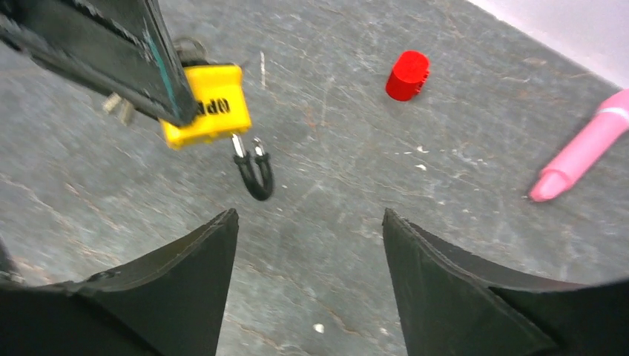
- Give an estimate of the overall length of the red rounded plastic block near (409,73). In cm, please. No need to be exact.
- About 7 centimeters.
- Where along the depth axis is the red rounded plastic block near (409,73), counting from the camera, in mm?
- The depth is 388 millimeters.
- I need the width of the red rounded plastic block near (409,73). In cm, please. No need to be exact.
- Around 4 centimeters across.
